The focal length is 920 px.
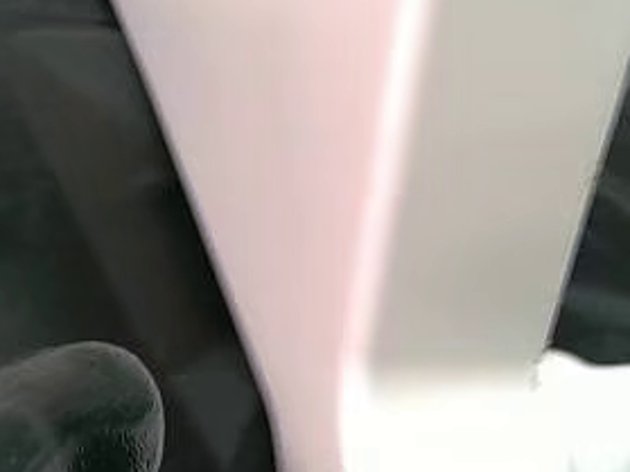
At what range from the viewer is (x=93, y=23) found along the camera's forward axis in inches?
19.88

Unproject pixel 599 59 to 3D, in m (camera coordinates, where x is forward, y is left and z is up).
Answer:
(0.120, -0.037, 0.023)

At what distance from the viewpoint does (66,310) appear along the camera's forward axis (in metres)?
0.240

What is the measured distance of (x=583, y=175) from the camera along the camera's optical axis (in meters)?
0.128

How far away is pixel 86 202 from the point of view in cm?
30.4

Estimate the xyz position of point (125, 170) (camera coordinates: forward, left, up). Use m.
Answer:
(0.330, 0.067, 0.022)

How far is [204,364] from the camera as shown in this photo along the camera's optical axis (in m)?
0.219

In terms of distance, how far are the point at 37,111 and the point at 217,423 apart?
222 millimetres

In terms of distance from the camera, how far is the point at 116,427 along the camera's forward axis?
0.086 m

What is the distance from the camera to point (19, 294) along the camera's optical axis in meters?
0.246

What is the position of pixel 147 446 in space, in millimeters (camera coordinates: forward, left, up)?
(95, 18, -22)

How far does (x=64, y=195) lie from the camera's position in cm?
30.6

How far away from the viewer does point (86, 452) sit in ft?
0.259
